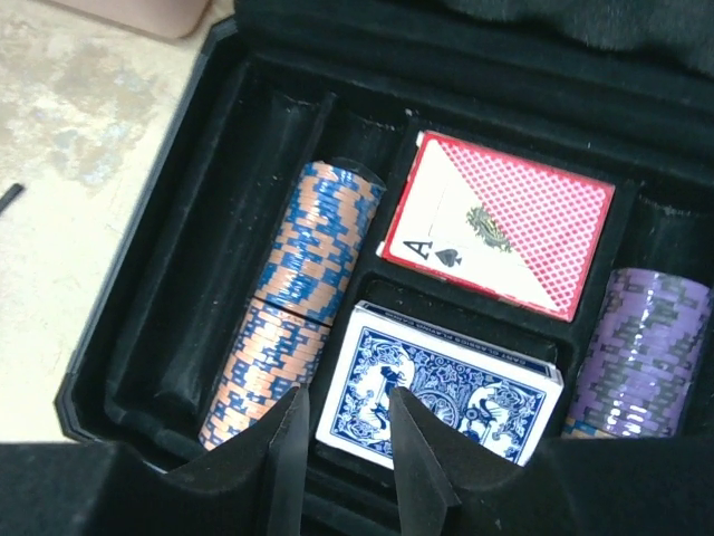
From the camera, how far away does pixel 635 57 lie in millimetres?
198

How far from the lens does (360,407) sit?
21.5 cm

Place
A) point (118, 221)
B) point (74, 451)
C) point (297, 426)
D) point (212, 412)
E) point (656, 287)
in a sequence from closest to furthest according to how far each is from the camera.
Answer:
point (74, 451) < point (297, 426) < point (656, 287) < point (212, 412) < point (118, 221)

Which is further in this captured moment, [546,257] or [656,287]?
[546,257]

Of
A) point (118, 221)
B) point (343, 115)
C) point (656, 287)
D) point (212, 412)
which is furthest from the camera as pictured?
point (118, 221)

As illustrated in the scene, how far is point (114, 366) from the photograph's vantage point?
232 mm

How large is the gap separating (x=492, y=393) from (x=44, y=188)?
28.3cm

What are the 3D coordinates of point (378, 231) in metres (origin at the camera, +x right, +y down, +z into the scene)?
(0.010, -0.017, 0.233)

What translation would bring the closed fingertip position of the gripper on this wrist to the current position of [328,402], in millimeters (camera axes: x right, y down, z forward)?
(-11, 23, 73)

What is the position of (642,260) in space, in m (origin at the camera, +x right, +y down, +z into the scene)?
(0.137, -0.003, 0.231)

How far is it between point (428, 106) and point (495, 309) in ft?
0.326

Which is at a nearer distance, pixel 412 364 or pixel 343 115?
pixel 412 364

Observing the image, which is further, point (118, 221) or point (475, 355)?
point (118, 221)

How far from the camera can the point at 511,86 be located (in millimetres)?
205

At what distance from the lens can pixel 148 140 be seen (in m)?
0.287

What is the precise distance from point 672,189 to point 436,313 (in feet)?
0.390

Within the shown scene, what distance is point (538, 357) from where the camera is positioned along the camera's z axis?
0.230 m

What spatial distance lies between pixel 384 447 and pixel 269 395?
56 mm

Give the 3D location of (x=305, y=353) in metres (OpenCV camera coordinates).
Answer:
(-0.023, 0.038, 0.215)

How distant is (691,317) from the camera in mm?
189

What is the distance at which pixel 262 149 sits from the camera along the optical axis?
0.870 ft

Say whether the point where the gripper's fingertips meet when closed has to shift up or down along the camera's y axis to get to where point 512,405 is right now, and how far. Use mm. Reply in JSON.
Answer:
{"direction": "down", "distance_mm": 19}

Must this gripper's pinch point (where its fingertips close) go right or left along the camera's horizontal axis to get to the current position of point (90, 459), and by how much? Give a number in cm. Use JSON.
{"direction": "left", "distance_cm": 1.6}

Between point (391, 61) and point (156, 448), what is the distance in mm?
209

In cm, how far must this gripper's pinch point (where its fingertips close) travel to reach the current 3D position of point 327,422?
8.2

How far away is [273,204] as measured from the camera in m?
0.258
